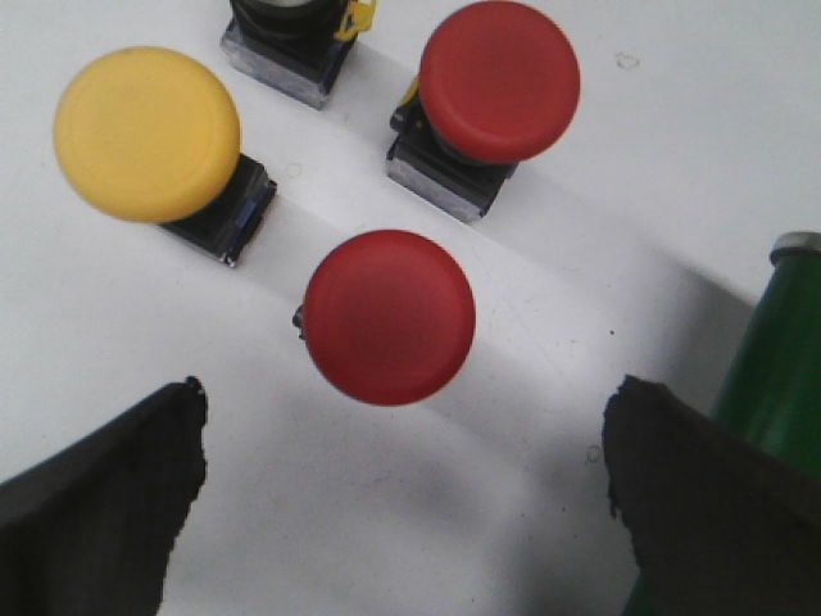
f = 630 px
Measuring in pixels up from the bottom edge of the photo, is the yellow button @ (146, 125) at a greater height than the red button @ (389, 313)? Yes
Could the gripper sweep through the whole left half of the photo and hit the yellow button @ (146, 125)? Yes
In a left-right mirrored copy of the photo, which side of the yellow button @ (146, 125) is the red button @ (389, 313) on, left or right? Left
Which of the red button @ (389, 313) or the yellow button @ (146, 125) survives longer if the picture is cropped downward from its top? The red button
